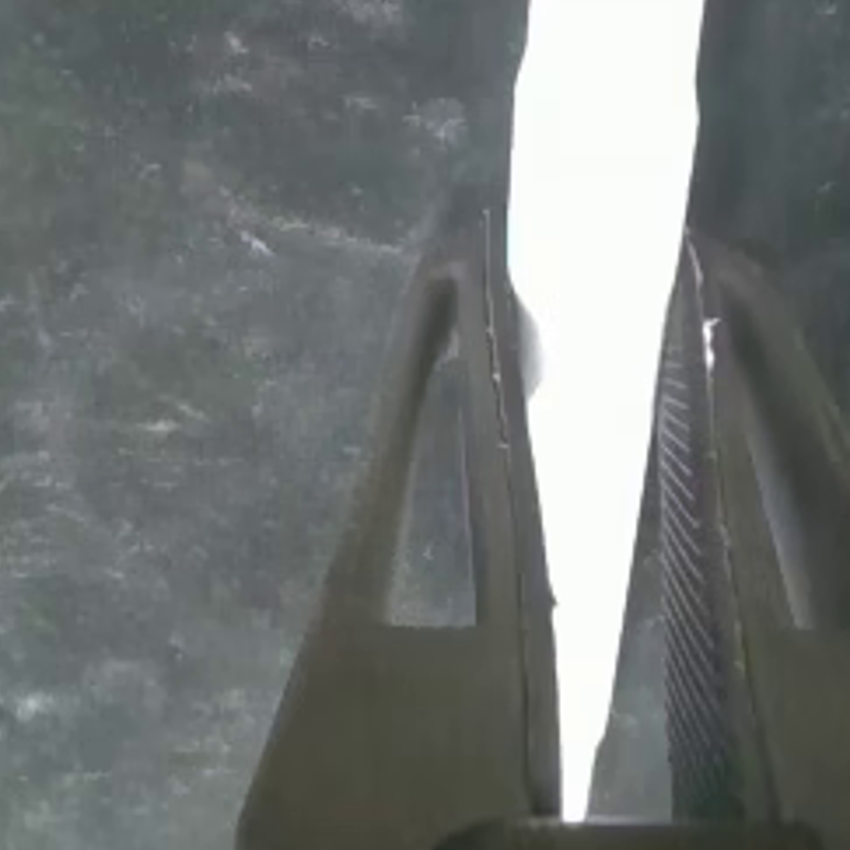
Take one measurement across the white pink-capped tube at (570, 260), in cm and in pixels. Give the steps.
Physical size ≈ 1.7 cm
Opposite edges: (509, 254), (677, 271)
Size in the image = sqrt((677 - 509)^2 + (271 - 254)^2) = 169 px
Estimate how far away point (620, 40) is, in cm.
9.8
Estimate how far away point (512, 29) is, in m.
0.101
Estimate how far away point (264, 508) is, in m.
0.137
